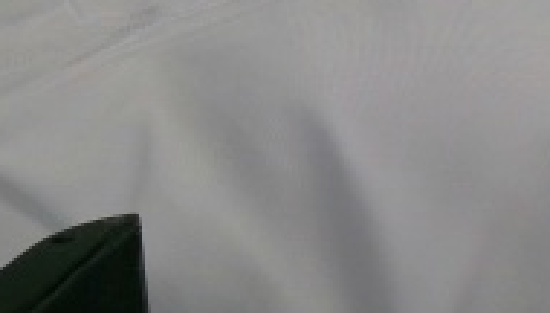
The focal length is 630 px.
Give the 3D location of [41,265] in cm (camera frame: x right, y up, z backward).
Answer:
(-2.6, -1.2, -7.7)

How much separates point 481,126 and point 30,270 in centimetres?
10.5

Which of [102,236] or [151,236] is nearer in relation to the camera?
[102,236]

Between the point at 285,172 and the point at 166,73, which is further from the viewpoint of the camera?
the point at 166,73

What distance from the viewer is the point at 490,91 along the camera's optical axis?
149 mm

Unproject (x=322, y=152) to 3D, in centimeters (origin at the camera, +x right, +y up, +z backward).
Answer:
(1.2, 0.1, -15.4)

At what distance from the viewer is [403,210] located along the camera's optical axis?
138 mm

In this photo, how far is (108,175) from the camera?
0.160 metres

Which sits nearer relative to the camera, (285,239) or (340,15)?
(285,239)

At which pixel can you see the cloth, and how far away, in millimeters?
(357,201), 142 millimeters

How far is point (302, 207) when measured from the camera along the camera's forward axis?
0.469 ft

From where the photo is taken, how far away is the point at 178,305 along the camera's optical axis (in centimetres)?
13.5

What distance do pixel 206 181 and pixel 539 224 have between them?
0.076 m

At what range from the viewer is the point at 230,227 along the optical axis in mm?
139

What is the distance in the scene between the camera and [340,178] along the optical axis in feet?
0.486

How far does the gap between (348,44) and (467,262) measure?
0.075m

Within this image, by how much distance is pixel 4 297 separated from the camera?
2.77 inches
